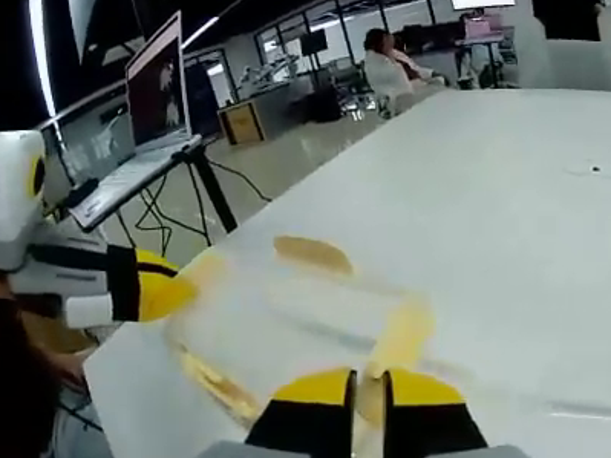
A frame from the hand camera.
Operator: Which one is less deep in the scene, the surface at column 202, row 75 or the surface at column 463, row 374?
Options: the surface at column 463, row 374 | the surface at column 202, row 75
Robot: the surface at column 463, row 374
Operator: The surface at column 348, row 229 vs the surface at column 238, row 74: is the first one nearer the camera?
Options: No | Yes
Robot: Yes
Operator: Of the surface at column 447, row 28 and the surface at column 109, row 210, which is a longer way from the camera?
Options: the surface at column 109, row 210 | the surface at column 447, row 28
Robot: the surface at column 447, row 28
Operator: Camera distance of the surface at column 607, row 221?
Options: 32.8 centimeters | 22.7 centimeters
Robot: 22.7 centimeters
Operator: Distance of the surface at column 447, row 28 relative to the surface at column 109, row 210?
Options: 410.4 centimeters | 242.4 centimeters
Robot: 410.4 centimeters
Operator: Can you estimate how far the surface at column 348, row 229 is from the surface at column 607, row 221?
Options: 11.6 centimeters | 31.2 centimeters | 19.0 centimeters
Robot: 31.2 centimeters
